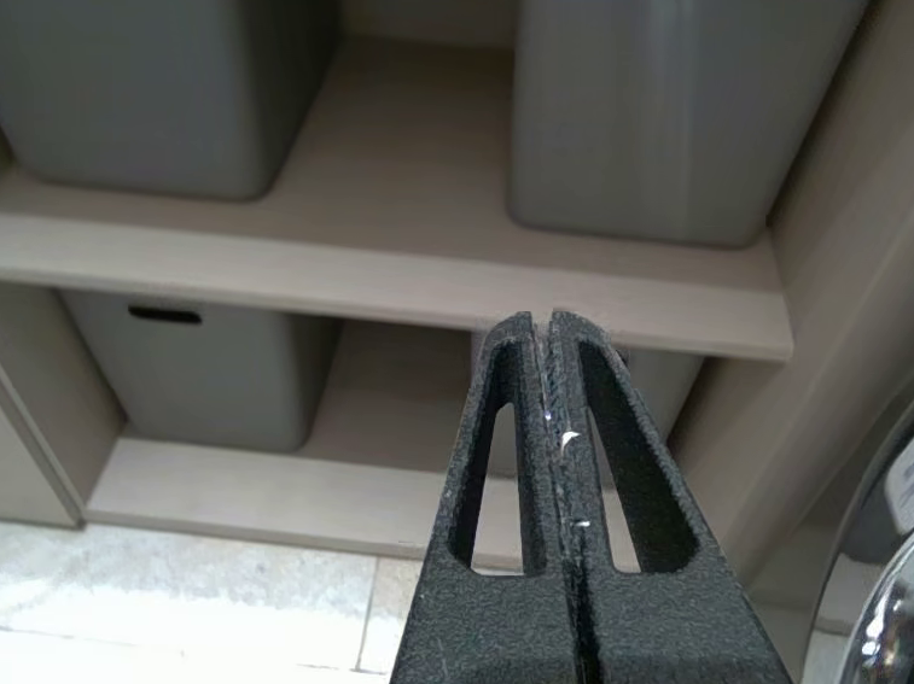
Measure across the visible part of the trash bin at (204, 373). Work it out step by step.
Actual span ≈ 25.4 cm
Endpoints: (98, 362), (322, 387)
Span in pixels = sqrt((322 - 98)^2 + (387 - 362)^2) = 225 px
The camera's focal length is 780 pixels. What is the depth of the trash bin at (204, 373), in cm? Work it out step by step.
Depth = focal length * actual span / span in pixels = 780 * 25.4 / 225 = 88.1 cm
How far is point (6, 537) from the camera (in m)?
0.943
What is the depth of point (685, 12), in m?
0.528
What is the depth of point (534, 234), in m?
0.707
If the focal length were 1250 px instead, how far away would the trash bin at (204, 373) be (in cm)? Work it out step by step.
Depth = focal length * actual span / span in pixels = 1250 * 25.4 / 225 = 141.1 cm
